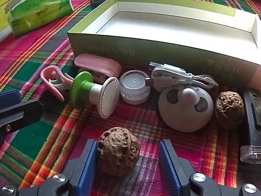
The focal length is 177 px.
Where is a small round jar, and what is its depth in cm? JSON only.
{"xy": [134, 86], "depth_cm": 15.0}
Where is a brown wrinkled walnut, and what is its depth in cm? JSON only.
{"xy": [118, 150], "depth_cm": 10.5}
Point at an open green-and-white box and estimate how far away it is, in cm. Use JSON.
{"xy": [156, 47], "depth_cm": 16.0}
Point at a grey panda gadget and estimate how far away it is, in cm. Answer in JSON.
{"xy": [185, 108], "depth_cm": 13.1}
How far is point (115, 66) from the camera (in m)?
0.164
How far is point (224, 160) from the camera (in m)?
0.115
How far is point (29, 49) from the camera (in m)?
0.251
